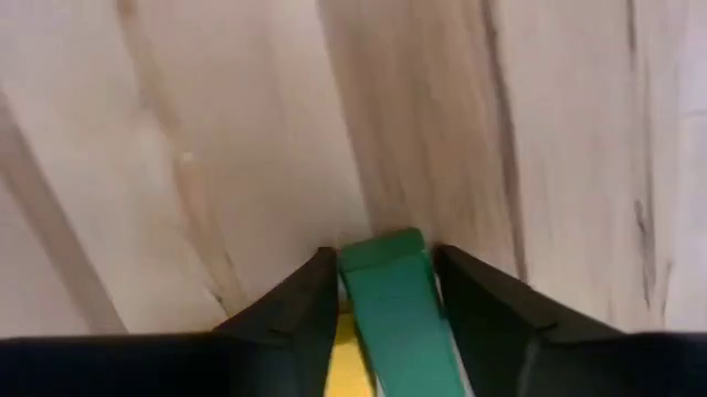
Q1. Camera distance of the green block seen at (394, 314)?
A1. 0.096 m.

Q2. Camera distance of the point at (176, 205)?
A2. 0.102 m.

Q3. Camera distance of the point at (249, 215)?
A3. 0.103 m.

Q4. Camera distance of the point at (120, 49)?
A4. 0.088 m.

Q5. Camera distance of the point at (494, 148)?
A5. 0.096 m.

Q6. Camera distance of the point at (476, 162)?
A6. 0.097 m.

